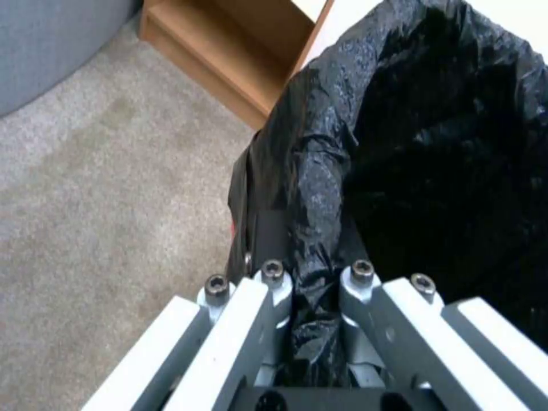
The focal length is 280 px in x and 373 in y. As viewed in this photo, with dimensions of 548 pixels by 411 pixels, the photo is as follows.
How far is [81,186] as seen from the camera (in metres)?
0.45

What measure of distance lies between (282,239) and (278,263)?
13mm

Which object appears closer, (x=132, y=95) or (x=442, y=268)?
(x=442, y=268)

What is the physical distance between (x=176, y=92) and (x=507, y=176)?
0.68 metres

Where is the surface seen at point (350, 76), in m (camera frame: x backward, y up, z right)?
(-0.123, 0.042, 0.033)

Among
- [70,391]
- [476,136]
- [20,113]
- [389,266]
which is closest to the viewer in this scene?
[476,136]

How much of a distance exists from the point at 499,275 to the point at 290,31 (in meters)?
0.86

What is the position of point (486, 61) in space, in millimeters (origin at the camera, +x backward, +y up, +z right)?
(-163, 63, 124)

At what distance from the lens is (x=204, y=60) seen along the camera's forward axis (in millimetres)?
722

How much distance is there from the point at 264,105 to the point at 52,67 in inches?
17.87

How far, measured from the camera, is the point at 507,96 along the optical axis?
169 mm

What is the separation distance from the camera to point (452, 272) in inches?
8.88

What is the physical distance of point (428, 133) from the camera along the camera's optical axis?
0.20 meters

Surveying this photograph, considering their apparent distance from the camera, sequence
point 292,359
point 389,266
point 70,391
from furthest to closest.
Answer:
point 70,391, point 389,266, point 292,359

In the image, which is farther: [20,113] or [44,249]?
[20,113]

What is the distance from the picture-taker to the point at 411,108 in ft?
0.61

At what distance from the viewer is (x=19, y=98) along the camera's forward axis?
1.466ft

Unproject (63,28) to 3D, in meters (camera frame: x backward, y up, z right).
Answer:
(-0.474, 0.227, -0.362)

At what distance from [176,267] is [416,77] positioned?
412 mm

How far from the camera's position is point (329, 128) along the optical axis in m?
0.11

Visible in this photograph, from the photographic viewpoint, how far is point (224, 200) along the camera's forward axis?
1.977ft

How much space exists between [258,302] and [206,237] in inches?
18.47

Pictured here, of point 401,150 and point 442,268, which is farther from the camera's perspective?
point 442,268
